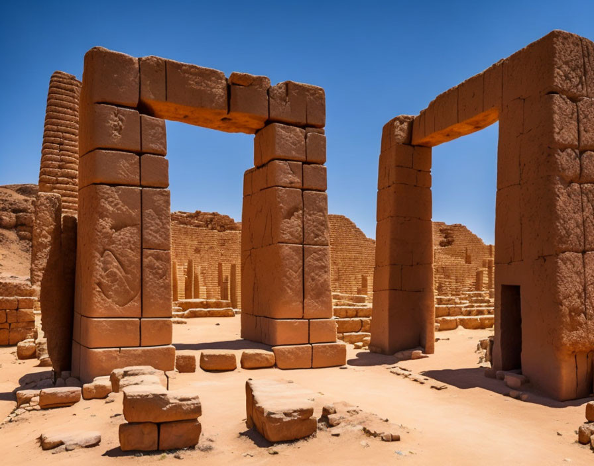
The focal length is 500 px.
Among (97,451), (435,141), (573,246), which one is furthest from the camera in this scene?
(435,141)

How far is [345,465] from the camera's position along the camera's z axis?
3416 mm

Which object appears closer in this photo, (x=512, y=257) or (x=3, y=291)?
(x=512, y=257)

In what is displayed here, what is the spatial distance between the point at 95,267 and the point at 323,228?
3239 millimetres

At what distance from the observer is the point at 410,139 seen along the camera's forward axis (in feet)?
31.9

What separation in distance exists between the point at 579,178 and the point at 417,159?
3.72 m

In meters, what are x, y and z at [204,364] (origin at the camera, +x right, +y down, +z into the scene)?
(-1.22, 1.73, 6.56)

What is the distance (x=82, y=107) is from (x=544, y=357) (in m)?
6.68

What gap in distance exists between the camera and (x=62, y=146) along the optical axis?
810 inches

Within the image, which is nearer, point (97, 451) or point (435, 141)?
point (97, 451)

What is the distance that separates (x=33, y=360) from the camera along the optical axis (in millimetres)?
8930

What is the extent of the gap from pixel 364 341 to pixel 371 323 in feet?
4.23

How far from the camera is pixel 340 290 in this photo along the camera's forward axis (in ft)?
116

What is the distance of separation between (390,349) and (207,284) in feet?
73.1

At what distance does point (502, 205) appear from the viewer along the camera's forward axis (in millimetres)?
7094

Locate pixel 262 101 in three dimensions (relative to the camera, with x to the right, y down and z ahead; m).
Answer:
(-0.51, -1.93, 7.29)

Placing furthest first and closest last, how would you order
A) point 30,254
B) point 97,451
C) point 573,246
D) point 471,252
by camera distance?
point 471,252, point 30,254, point 573,246, point 97,451

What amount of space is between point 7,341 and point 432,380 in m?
8.76

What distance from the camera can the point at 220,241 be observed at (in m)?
32.3

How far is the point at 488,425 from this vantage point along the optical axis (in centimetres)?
485

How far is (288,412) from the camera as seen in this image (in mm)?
3836

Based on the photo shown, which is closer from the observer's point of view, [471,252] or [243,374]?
[243,374]

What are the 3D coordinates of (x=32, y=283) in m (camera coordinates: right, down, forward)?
(-7.95, 1.53, 14.97)
